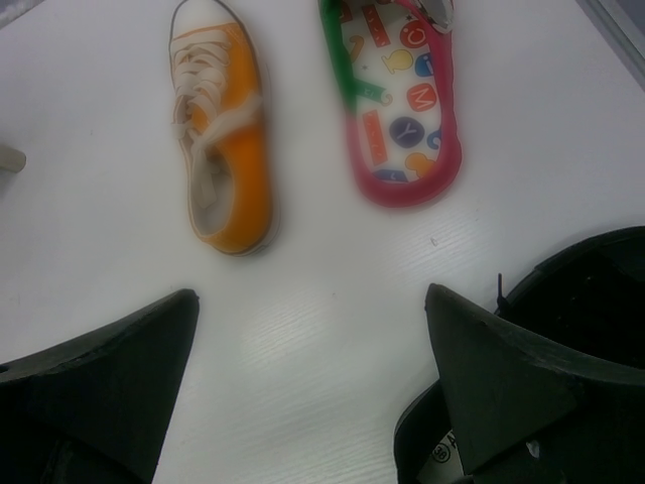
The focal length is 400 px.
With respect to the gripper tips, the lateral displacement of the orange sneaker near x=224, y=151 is 7 centimeters to the left.
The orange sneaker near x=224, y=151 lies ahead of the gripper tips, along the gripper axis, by 17 centimeters.
